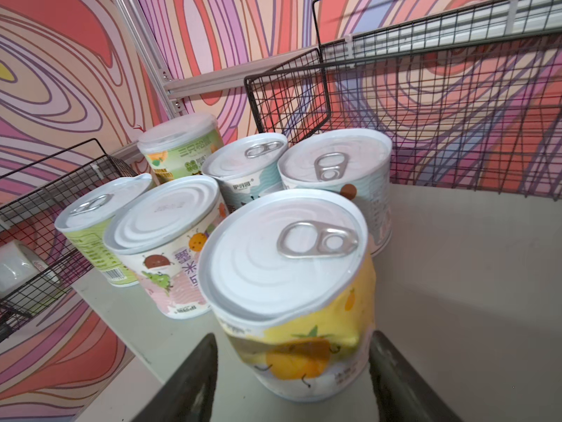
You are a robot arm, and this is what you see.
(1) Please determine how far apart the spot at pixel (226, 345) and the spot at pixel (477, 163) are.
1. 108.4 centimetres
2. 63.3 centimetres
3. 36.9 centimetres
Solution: 3
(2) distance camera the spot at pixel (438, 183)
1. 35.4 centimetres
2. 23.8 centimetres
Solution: 1
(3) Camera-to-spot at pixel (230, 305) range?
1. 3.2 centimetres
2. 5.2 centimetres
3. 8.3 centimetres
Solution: 3
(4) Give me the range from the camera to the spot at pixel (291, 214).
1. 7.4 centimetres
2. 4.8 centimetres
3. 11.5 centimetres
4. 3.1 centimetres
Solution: 3
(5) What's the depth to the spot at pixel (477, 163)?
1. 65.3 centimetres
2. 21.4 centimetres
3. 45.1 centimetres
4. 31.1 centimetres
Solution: 4
